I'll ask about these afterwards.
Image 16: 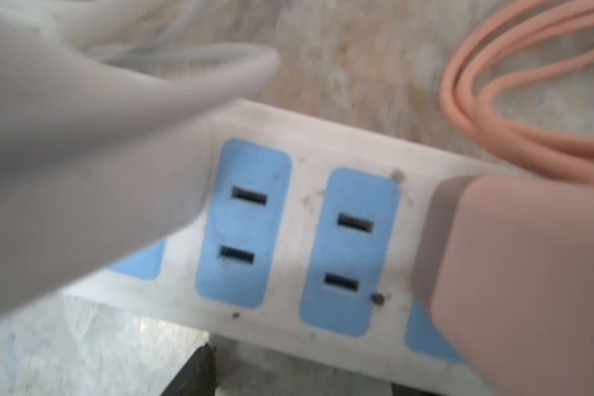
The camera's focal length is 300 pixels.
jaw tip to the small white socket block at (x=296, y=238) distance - 5 cm
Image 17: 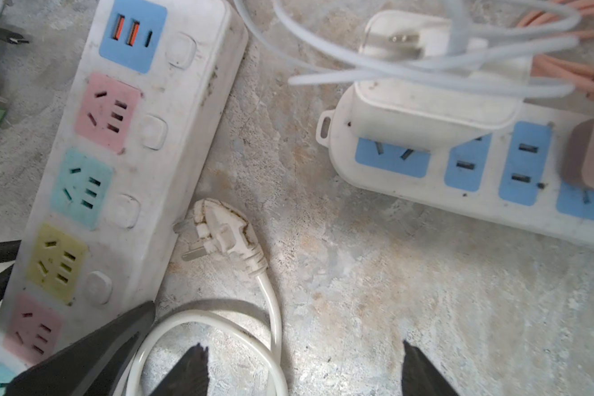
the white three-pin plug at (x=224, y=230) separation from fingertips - 10 cm
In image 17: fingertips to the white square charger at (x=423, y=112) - 8 cm
